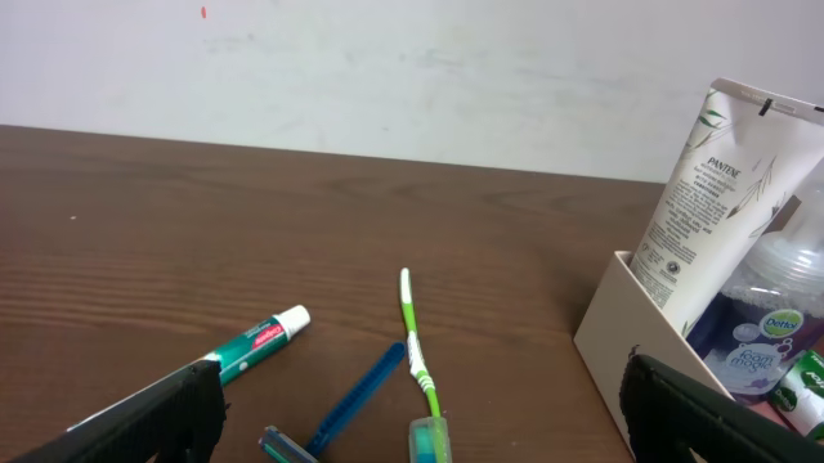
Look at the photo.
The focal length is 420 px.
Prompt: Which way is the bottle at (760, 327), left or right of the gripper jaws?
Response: The bottle at (760, 327)? right.

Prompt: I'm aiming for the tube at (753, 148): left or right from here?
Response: From what I can see, right.

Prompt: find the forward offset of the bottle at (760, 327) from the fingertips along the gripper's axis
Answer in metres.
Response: It's 0.142 metres.

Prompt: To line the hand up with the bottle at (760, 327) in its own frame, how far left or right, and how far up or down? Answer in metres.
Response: Move the gripper 0.222 metres right and 0.099 metres down.

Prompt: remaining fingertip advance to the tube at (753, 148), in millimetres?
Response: It's 143 millimetres.

